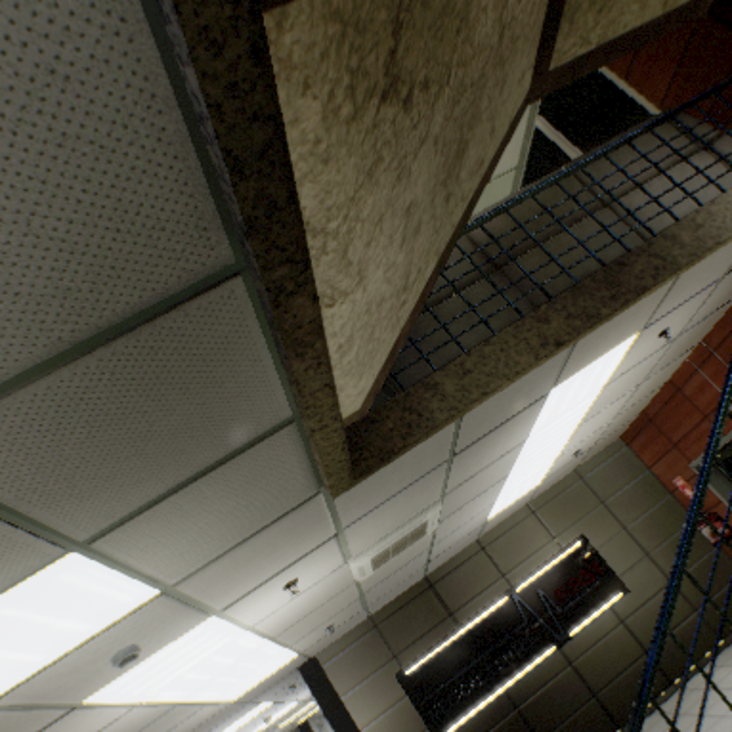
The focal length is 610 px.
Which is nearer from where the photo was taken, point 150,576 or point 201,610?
point 150,576

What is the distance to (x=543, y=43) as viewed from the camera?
454 cm

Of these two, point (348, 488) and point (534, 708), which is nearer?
point (348, 488)

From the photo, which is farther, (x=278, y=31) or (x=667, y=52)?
(x=667, y=52)

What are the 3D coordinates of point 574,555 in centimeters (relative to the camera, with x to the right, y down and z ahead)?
(318, 290, 891)

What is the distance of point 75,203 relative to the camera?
1.33 m

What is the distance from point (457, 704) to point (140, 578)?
6.64 m

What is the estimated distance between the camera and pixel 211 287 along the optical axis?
69.0 inches

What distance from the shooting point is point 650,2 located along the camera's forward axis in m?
4.90

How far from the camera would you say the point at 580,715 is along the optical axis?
25.8ft

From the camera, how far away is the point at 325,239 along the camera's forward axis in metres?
2.22

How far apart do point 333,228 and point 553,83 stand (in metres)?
3.61

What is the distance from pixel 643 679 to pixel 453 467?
2294mm

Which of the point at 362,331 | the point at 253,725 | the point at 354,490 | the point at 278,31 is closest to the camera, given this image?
the point at 278,31

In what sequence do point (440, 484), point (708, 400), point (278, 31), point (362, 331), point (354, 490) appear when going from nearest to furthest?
point (278, 31) < point (362, 331) < point (354, 490) < point (440, 484) < point (708, 400)

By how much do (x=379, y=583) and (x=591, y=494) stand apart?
4.21m

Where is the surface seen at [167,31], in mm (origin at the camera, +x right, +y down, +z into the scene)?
(-359, -604, 1202)

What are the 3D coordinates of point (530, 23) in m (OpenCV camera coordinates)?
(1.03, -2.09, 3.93)

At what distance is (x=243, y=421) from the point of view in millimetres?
2387

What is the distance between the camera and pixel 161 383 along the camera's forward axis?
1.93m

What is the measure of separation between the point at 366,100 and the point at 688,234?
3038 millimetres

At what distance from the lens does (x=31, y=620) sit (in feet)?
8.55

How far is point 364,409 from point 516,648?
6419mm
